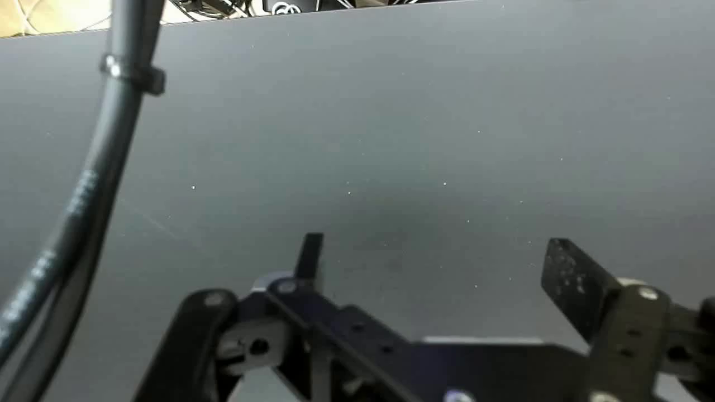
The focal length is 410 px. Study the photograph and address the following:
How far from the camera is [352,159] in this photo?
51.7cm

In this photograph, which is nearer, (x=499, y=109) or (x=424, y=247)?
(x=499, y=109)

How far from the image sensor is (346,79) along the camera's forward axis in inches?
19.36

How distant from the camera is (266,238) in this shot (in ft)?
1.80

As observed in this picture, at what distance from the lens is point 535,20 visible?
470 mm

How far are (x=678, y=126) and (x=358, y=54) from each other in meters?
0.40

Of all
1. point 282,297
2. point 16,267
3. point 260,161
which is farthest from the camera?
point 16,267

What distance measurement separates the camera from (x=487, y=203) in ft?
1.73

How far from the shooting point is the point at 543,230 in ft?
1.76

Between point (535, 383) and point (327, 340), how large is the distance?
4.4cm

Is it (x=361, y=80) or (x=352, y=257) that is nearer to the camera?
(x=361, y=80)

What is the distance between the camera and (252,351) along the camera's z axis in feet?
0.38

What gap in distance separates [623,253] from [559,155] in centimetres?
16.4

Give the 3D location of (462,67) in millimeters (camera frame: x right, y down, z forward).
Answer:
(122, -161, 485)

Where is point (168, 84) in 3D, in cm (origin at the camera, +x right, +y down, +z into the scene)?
(-23.1, -14.4, 49.7)

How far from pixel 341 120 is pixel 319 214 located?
0.409 ft

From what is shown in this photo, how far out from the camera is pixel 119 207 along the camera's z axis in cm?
54.5

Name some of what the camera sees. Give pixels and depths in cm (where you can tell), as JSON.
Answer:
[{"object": "cable", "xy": [106, 162]}, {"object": "bare tabletop", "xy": [390, 101], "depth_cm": 49.7}]
